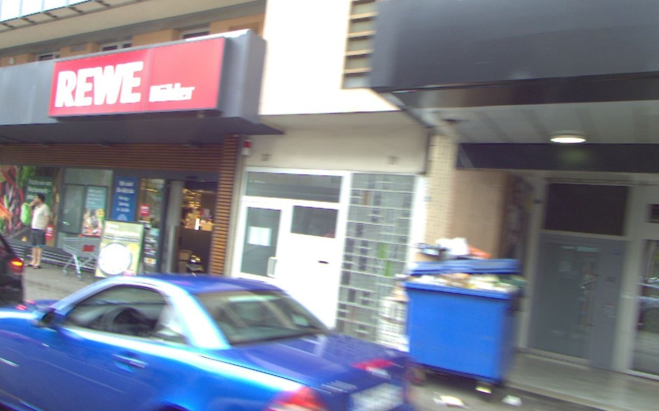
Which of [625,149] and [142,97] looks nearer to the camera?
[625,149]

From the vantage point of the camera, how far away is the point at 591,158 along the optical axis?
19.7 ft

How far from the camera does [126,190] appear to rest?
12306 millimetres

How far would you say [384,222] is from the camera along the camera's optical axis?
8.03m

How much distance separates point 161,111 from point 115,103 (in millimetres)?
1295

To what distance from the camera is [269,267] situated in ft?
33.5

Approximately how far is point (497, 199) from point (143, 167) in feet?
27.5

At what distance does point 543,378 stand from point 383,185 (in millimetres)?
3530

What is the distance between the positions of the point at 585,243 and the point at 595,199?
2.37ft

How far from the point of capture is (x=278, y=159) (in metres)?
9.15

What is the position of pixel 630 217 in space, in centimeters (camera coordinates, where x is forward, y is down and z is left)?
(834, 19, -483)

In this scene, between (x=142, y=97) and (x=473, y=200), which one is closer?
(x=473, y=200)

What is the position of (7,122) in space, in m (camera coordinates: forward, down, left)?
(11.80, -1.77, 7.19)

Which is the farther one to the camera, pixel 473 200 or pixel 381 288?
pixel 381 288

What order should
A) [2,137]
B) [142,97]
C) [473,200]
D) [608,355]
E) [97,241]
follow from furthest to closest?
[2,137] → [97,241] → [142,97] → [608,355] → [473,200]

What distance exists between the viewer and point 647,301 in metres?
9.61

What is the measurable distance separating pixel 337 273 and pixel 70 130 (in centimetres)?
733

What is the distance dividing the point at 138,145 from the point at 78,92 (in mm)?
2127

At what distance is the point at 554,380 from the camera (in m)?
6.97

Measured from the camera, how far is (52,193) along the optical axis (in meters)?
14.0

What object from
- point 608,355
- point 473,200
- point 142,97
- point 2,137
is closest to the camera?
point 473,200

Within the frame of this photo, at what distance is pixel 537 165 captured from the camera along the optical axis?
6377mm

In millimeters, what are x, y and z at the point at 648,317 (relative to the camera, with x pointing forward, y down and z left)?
(8277, 1750, -5174)
